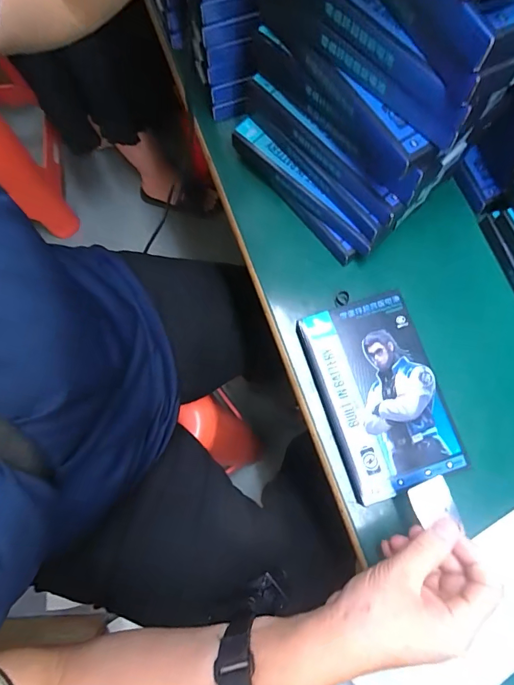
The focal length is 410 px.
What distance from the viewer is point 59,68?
868 millimetres

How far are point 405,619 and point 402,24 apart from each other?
0.357 metres

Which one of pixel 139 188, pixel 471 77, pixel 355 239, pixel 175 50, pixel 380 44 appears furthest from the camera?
pixel 139 188

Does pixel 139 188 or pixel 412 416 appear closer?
pixel 412 416

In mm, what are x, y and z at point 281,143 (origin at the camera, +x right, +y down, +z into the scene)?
(23, -171, 373)

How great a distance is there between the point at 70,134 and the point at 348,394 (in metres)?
0.960

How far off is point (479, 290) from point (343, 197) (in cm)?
16.4

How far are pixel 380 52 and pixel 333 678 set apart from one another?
15.31 inches

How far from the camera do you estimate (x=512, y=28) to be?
210 mm

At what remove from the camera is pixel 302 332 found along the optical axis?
35.5 cm

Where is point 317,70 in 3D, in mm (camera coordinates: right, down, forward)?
(44, -188, 300)

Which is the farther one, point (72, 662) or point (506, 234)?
point (506, 234)

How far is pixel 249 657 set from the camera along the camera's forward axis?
9.80 inches

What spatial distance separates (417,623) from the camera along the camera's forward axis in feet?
0.749

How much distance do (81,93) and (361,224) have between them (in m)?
0.824

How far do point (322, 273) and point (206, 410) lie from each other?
10.97 inches

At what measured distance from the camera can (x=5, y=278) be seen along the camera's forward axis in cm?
23.6

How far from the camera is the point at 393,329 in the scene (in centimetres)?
34.7

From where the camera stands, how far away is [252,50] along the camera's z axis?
1.147 feet

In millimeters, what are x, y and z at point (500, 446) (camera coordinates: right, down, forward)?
(213, 92, 334)

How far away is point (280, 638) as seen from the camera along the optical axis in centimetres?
25.3

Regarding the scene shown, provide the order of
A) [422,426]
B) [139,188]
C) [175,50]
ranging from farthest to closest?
1. [139,188]
2. [175,50]
3. [422,426]

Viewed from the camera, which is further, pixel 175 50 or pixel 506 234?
pixel 175 50
